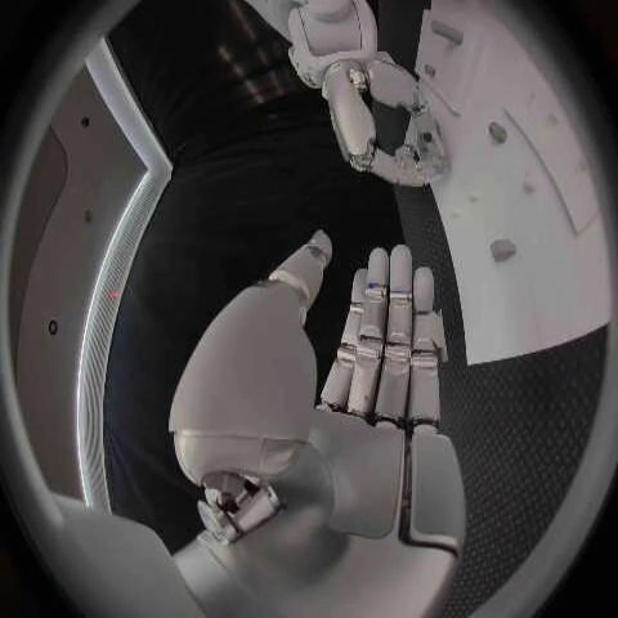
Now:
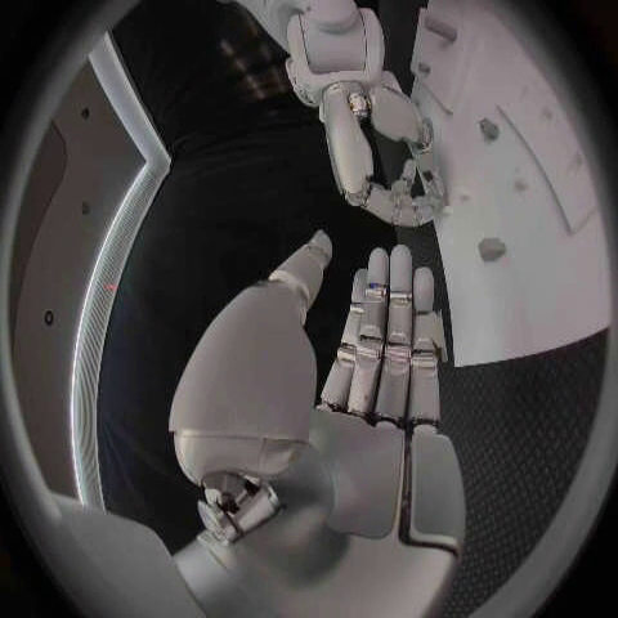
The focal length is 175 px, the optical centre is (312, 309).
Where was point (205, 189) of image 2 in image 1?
[207, 194]
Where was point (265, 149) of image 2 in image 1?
[266, 153]
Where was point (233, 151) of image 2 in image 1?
[234, 156]
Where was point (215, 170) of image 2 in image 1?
[217, 175]
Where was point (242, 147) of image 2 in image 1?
[243, 152]
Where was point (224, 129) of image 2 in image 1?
[224, 135]
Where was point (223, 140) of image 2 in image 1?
[223, 147]
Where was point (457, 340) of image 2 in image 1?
[470, 299]
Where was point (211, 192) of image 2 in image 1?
[213, 196]
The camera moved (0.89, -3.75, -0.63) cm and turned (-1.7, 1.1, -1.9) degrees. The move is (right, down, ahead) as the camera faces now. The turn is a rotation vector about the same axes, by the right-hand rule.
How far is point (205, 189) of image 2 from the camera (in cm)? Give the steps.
Same point in image 1: (207, 194)
Lens distortion: too large to triangulate
Estimated depth ≈ 100.8 cm
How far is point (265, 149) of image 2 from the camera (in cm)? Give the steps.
Same point in image 1: (266, 153)
Lens distortion: too large to triangulate
Estimated depth ≈ 107.8 cm
